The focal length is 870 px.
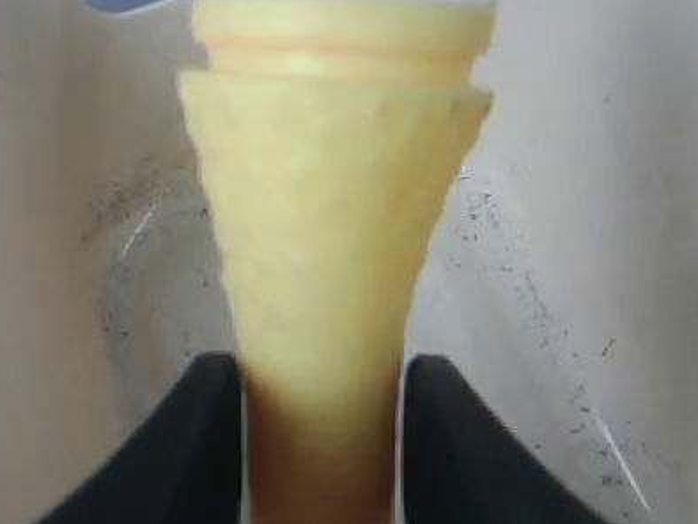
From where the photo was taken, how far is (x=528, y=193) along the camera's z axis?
0.962 ft

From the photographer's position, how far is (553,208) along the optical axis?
0.923 ft

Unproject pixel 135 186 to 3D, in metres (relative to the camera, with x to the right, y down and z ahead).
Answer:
(-0.073, -0.026, 0.293)

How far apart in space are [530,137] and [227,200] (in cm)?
19.6

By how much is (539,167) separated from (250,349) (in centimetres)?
19.2

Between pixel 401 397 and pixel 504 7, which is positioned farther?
pixel 504 7

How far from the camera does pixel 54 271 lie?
258 mm

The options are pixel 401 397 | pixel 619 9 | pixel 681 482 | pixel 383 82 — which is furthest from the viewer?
pixel 681 482

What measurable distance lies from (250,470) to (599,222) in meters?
0.169

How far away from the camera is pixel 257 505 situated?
4.65 inches

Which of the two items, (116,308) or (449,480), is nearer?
(449,480)

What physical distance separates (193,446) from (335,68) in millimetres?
41

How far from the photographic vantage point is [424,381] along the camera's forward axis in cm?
10.8

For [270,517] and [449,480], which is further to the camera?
[270,517]

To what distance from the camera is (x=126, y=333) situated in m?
0.290

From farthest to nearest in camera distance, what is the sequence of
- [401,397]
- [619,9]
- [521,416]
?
[521,416] → [619,9] → [401,397]

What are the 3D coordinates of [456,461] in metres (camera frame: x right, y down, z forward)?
(0.011, 0.020, 0.090)

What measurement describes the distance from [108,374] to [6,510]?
3.98 inches

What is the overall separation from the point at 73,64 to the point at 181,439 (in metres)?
0.167

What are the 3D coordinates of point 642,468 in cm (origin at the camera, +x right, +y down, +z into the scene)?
(8.8, 6.1, 27.5)

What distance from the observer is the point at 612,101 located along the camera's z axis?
222mm

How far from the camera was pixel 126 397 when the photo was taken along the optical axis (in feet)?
0.923

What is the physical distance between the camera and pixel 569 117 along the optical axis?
0.245m
